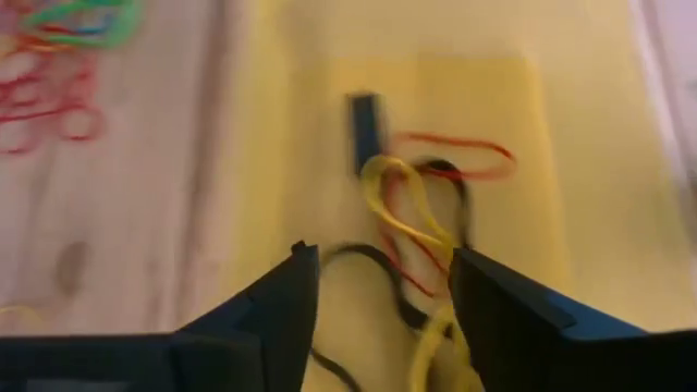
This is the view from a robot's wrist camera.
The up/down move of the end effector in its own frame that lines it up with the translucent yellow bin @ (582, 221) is 3 centimetres down.
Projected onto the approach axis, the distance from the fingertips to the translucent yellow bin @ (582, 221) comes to 9 centimetres.
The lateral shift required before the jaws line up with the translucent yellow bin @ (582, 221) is 12 centimetres right.
